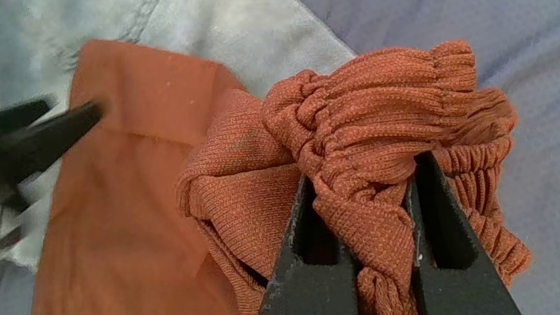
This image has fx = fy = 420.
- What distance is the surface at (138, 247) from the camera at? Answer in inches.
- Somewhere near 12.6 in.
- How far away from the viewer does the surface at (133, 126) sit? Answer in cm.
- 31.3 cm or so.
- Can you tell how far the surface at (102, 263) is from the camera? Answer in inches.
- I'd say 12.9 in.
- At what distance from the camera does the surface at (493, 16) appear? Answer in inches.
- Its depth is about 12.7 in.
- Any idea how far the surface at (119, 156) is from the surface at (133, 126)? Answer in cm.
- Looks like 2.6 cm.
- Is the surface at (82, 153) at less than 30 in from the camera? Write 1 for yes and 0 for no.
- 1
